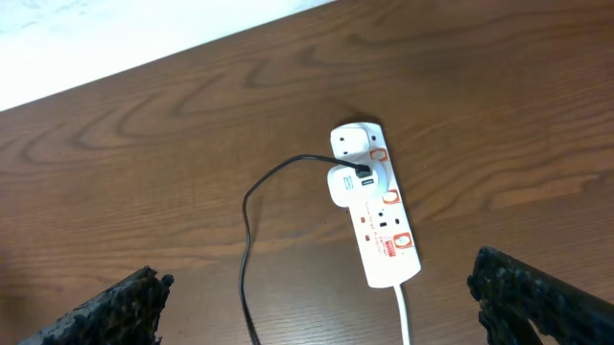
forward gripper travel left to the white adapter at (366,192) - 9.7 in
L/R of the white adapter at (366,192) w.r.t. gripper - right
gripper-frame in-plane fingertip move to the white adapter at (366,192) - right: 2.7 in / down: 4.0 in
